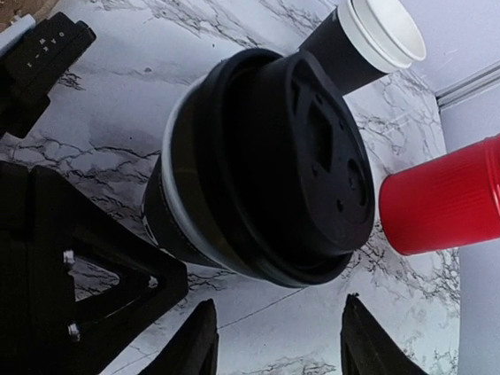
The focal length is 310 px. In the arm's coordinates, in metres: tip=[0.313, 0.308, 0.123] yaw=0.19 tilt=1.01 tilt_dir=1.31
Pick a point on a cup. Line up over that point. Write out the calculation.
Cup: pixel (370, 38)
Going straight down, the gripper lands at: (179, 298)
Error right in the image ≈ 0.092 m
Error up in the image ≈ 0.181 m
Image right, in the arm's axes = (cos(yaw), sin(yaw)) = (cos(0.19), sin(0.19)) = (0.982, 0.189)
Image up, in the arm's axes = (-sin(yaw), cos(yaw)) = (-0.189, 0.982)
Move = error right × image right + error up × image up = 0.092 × (0.982, 0.189) + 0.181 × (-0.189, 0.982) = (0.056, 0.195) m
Target = tip + move = (0.313, 0.308) + (0.056, 0.195) = (0.369, 0.503) m
Distance to move = √(0.056² + 0.195²) = 0.203 m
Already lined up (within 0.02 m)? 0.203 ≥ 0.02, so no
